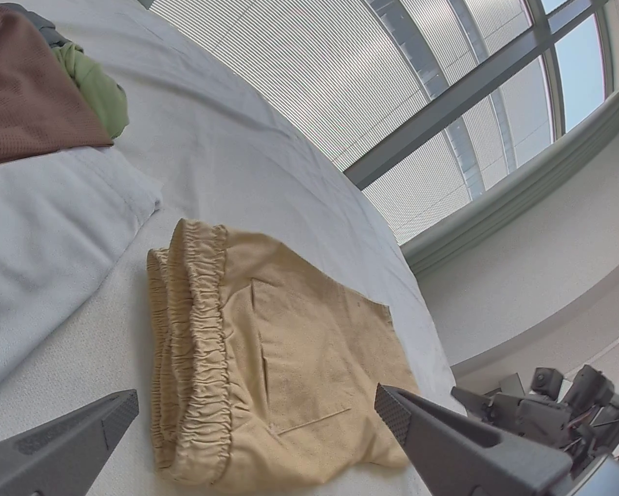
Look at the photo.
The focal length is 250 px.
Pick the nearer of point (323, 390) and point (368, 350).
point (323, 390)
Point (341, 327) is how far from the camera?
33.2 cm
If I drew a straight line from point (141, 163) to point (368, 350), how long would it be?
39.4 cm
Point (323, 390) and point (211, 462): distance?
13.6 cm
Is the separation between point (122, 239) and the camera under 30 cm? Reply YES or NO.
YES
